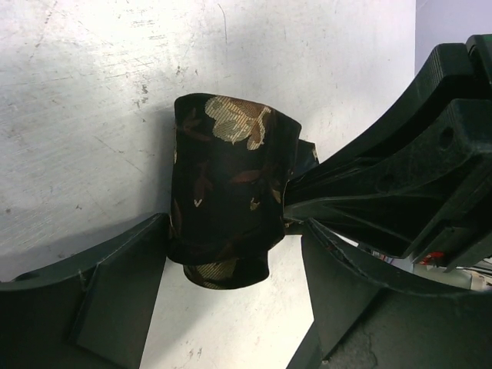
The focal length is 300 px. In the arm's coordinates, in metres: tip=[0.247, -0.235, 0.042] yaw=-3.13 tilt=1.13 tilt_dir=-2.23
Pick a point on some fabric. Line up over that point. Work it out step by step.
Fabric: at (236, 145)
Going straight down, the gripper lands at: (234, 222)
Error right in the picture ≈ -0.020 m
Error up in the picture ≈ 0.036 m
Picture right, in the arm's axes = (cos(yaw), sin(yaw)) = (cos(-3.13), sin(-3.13)) = (-1.000, -0.012)
Picture up, in the arm's axes = (-sin(yaw), cos(yaw)) = (0.012, -1.000)
Move = error right * picture right + error up * picture up = -0.020 * (-1.000, -0.012) + 0.036 * (0.012, -1.000) = (0.020, -0.036) m
New position = tip + move = (0.247, -0.235) + (0.020, -0.036) = (0.267, -0.271) m
Length of the move = sqrt(0.020^2 + (-0.036)^2) = 0.041 m
Lined up to begin with (within 0.02 m)? 0.041 >= 0.02, so no
